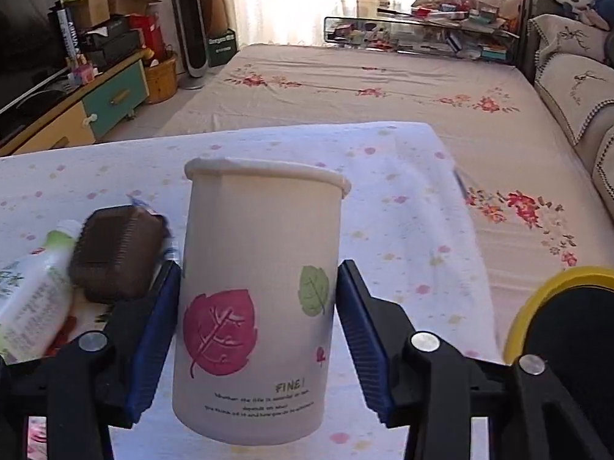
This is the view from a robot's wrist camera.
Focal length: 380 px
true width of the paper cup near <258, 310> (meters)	0.043
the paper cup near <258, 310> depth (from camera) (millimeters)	91
